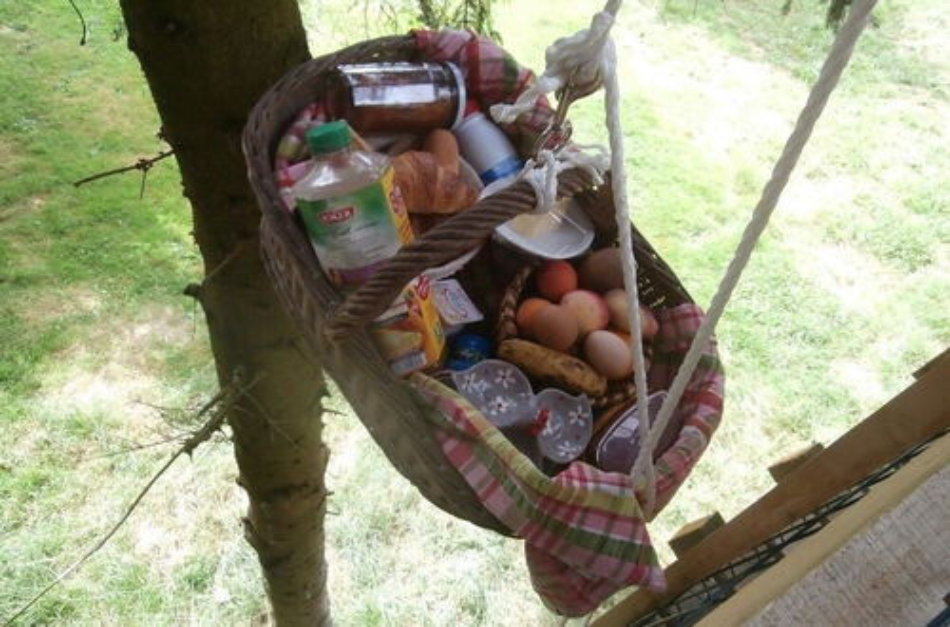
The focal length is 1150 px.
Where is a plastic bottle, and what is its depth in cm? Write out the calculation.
Position in the image: (350, 206)
Edge pixels: (329, 122), (367, 278)
Size in the image = sqrt((367 - 329)^2 + (278 - 122)^2) = 161 px
Actual size ≈ 16.2 cm
Depth = focal length * actual size / size in the image = 1150 * 16.2 / 161 = 115.7 cm
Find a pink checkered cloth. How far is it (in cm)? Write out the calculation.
Position in the image: (504, 481)
Edge pixels: (418, 31), (618, 589)
Size in the image = sqrt((618 - 418)^2 + (589 - 31)^2) = 593 px
Actual size ≈ 57.3 cm
Depth = focal length * actual size / size in the image = 1150 * 57.3 / 593 = 111.1 cm
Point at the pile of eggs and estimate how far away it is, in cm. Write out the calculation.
Position in the image: (584, 312)
Edge pixels: (534, 276), (631, 356)
Size in the image = sqrt((631 - 534)^2 + (356 - 276)^2) = 126 px
Actual size ≈ 14.5 cm
Depth = focal length * actual size / size in the image = 1150 * 14.5 / 126 = 132.3 cm
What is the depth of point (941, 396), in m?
1.31
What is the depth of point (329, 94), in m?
1.30
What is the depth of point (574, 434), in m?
1.24
